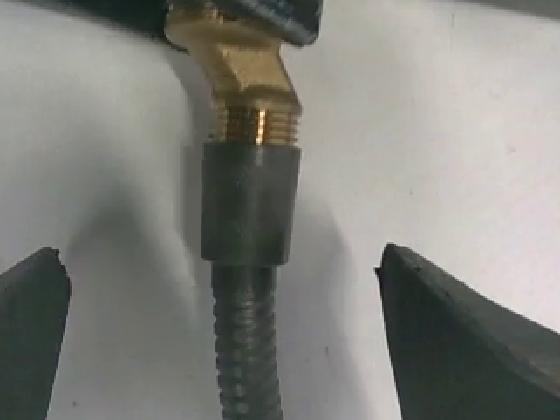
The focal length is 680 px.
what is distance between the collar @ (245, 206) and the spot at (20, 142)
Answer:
Estimated: 57 mm.
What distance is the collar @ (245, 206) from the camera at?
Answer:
About 140 mm.
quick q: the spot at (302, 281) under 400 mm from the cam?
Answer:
yes
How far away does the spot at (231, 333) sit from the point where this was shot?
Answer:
I'd say 149 mm.
